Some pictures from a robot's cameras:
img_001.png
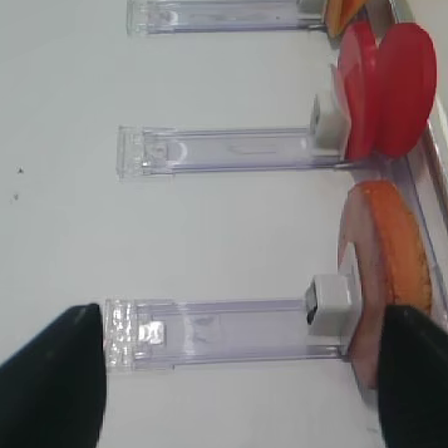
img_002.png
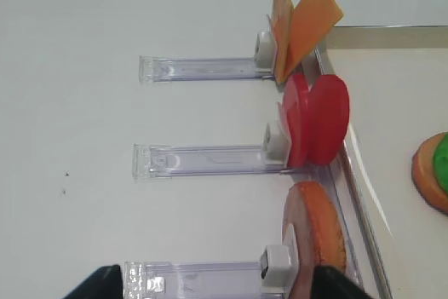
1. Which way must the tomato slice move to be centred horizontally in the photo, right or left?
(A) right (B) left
(B)
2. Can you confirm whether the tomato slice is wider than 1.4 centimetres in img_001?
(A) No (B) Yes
(B)
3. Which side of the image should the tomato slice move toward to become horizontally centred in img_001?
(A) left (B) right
(A)
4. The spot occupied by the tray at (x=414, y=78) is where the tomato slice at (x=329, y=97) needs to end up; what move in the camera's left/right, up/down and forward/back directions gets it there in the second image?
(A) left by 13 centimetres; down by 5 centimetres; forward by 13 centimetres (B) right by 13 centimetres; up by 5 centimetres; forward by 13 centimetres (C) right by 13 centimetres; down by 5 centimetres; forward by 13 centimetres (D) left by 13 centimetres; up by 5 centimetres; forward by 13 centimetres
(B)
